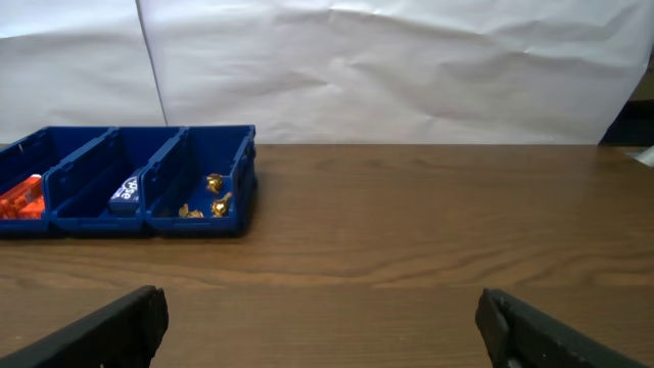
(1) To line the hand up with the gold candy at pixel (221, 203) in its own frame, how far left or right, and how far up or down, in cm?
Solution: Move the gripper 13.3 centimeters left and 13.8 centimeters down.
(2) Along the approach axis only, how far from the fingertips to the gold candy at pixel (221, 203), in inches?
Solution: About 10.8 inches, forward only.
